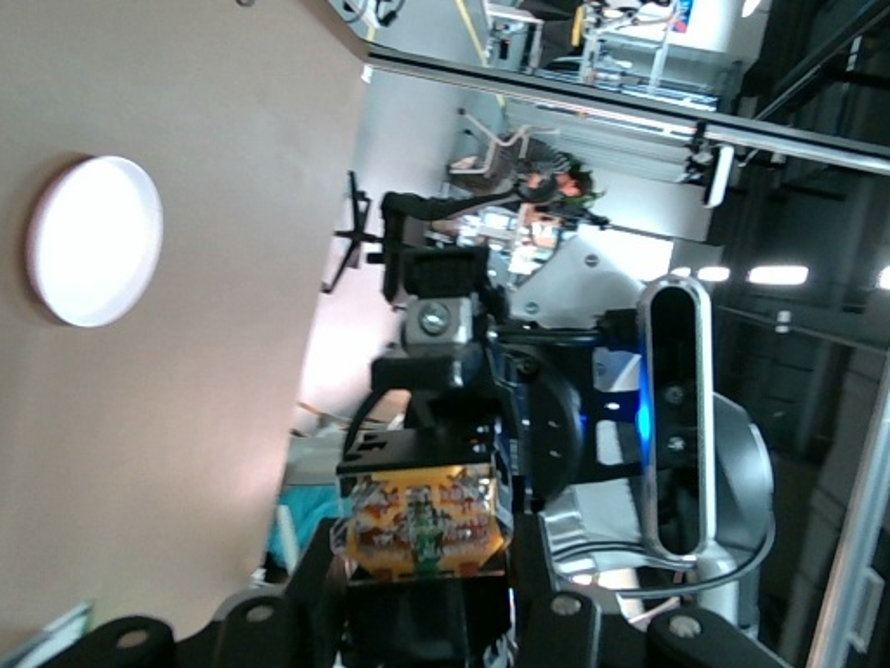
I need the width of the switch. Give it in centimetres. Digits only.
2.1
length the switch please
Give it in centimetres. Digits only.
3.1
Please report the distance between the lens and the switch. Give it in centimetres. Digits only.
13.7
